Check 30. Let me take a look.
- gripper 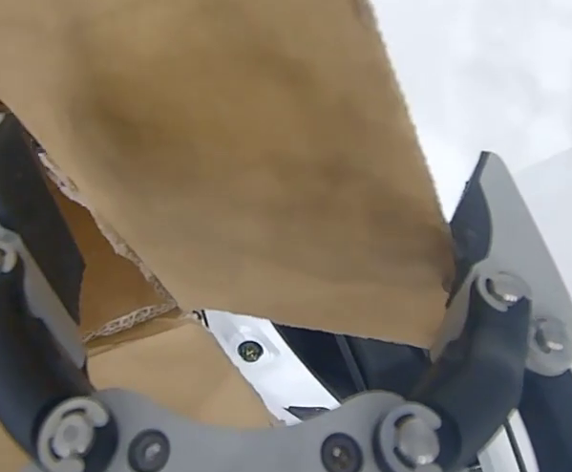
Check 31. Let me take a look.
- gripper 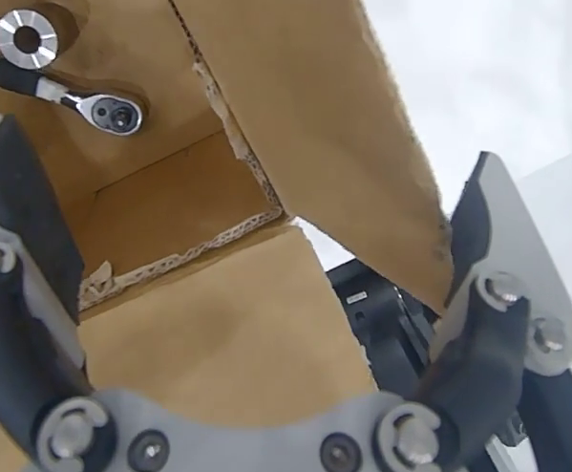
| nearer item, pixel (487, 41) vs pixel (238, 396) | pixel (238, 396) |
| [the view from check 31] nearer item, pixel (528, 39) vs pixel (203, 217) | pixel (203, 217) |
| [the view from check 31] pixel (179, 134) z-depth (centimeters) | 36.0 |
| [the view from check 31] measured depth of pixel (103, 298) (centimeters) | 24.9 |
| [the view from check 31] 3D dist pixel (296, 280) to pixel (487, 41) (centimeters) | 27.1 |
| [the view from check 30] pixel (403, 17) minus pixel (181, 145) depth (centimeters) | 17.0 |
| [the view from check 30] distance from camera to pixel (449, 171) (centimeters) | 37.6 |
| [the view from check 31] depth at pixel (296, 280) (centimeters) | 24.9 |
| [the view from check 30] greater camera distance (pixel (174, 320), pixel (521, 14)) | pixel (521, 14) |
